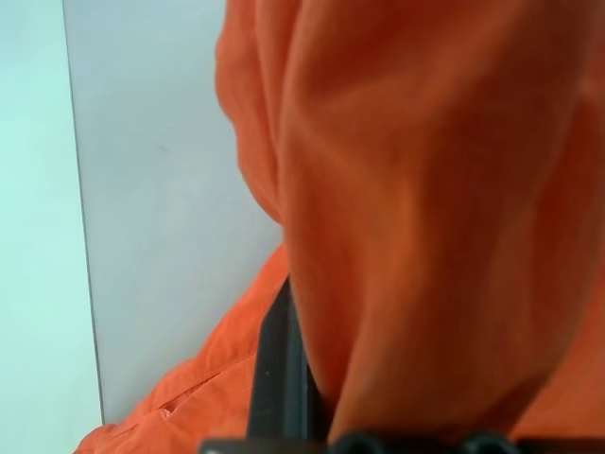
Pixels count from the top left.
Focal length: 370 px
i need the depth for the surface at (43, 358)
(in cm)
Approximately 27.0 cm
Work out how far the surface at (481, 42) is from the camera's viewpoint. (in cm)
Approximately 6.3 cm
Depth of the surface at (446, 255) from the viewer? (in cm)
Approximately 6.1 cm
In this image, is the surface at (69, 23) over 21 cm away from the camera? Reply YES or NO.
YES
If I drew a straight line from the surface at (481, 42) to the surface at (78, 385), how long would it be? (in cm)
Approximately 30.0 cm
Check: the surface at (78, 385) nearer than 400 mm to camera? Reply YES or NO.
YES
